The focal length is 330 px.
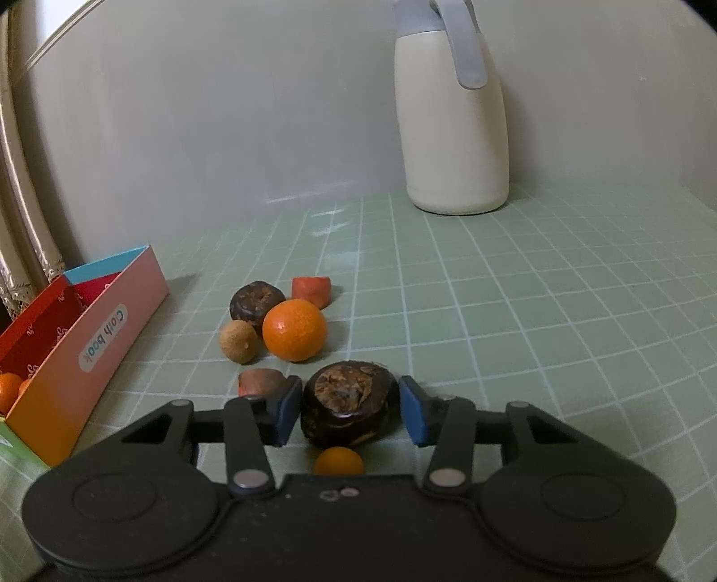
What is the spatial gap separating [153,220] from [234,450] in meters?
0.608

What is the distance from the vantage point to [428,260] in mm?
281

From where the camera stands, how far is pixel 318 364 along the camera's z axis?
19.9 cm

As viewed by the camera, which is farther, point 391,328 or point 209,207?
point 209,207

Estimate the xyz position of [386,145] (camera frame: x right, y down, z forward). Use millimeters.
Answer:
(51, -224, 432)

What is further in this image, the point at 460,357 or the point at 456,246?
the point at 456,246

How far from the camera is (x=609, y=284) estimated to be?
0.669ft

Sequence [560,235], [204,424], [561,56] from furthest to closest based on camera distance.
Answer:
[561,56]
[560,235]
[204,424]

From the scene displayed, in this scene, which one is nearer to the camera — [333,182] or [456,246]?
[456,246]

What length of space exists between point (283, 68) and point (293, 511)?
50.3cm

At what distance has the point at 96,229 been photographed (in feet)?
1.806

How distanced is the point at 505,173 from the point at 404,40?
0.621 feet

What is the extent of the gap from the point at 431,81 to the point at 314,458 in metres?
0.335

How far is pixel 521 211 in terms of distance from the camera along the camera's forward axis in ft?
1.098

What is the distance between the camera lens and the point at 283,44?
1.176ft

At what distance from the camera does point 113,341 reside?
0.226 meters

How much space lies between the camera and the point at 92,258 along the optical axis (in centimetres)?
59.3

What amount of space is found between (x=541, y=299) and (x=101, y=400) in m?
0.338

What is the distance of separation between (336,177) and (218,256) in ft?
0.686

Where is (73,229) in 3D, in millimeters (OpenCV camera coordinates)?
(-636, -171, 554)

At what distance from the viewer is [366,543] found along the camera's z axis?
0.136 feet

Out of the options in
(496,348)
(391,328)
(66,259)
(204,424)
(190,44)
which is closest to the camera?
(204,424)

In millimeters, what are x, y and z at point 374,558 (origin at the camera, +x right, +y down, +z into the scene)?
(4, 37, 38)
